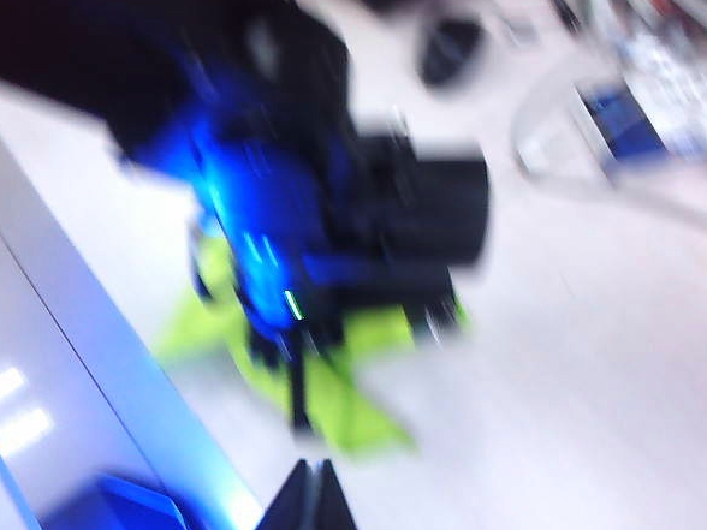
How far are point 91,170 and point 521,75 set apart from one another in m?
0.419

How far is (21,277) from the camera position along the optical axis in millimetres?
425

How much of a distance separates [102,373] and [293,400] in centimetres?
16.9

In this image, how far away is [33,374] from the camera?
15.52 inches

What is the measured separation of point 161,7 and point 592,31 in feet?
1.865

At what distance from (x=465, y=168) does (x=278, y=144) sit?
9.6 centimetres

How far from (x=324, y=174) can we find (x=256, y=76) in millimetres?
35

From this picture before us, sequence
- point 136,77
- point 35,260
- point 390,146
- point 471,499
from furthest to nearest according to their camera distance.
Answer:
point 35,260
point 471,499
point 390,146
point 136,77

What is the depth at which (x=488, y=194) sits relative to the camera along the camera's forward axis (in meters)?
0.220

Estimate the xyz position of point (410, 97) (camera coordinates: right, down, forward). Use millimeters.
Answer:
(56, -164, 532)

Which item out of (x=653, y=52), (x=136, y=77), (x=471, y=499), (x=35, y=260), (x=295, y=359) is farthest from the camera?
(x=653, y=52)

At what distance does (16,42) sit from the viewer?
123 millimetres

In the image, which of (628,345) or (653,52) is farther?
(653,52)

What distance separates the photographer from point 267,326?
27.8cm

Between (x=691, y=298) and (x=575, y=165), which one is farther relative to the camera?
(x=575, y=165)

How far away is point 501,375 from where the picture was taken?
415mm

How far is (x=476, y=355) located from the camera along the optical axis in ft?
1.381

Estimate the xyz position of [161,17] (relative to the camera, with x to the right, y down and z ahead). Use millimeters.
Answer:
(-46, -59, 131)

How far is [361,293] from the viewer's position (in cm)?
23.6

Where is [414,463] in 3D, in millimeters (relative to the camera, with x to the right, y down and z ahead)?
(42, 138, 384)

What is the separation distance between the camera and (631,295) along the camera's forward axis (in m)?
0.451

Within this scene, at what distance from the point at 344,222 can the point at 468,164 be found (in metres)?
0.067

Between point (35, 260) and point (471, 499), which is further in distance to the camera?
point (35, 260)
